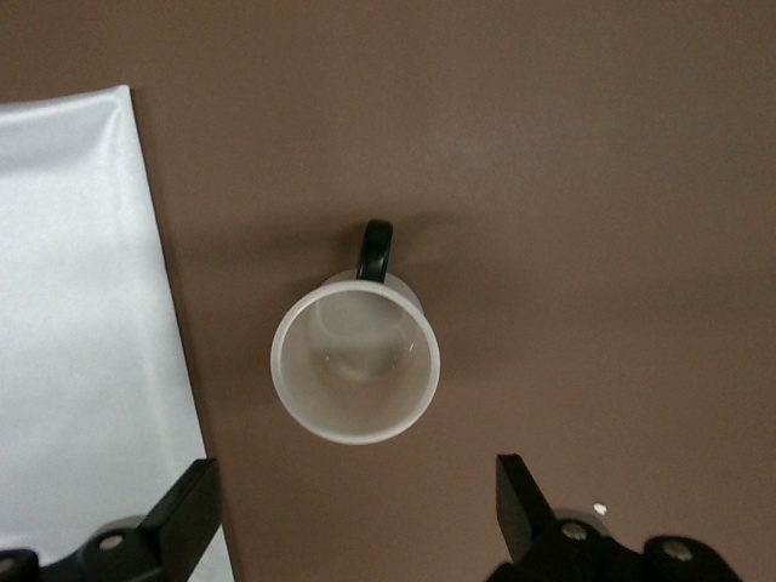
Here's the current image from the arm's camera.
- Please estimate how far the cup lies ahead of the gripper tips along its pointing axis.
- 187 millimetres forward.
- Does the cloth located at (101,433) lie on the left-hand or right-hand side of the gripper?
- The cloth? left.
- how far is the cloth in front of gripper along the direction its pointing
- Approximately 199 millimetres.
- Relative to my gripper, is the cup on the left or the right?
- Left, no doubt.
